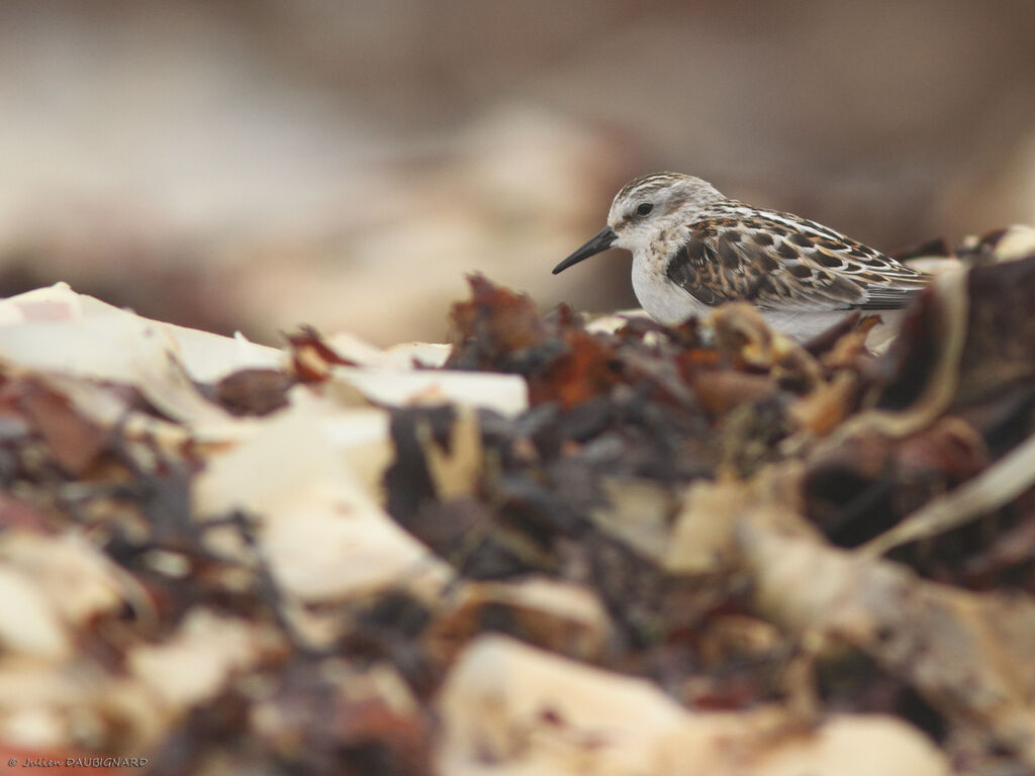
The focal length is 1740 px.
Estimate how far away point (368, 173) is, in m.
0.774
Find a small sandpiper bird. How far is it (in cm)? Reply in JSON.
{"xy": [743, 260], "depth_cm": 53.5}
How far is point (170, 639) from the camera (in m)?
0.304
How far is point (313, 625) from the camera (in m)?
0.304
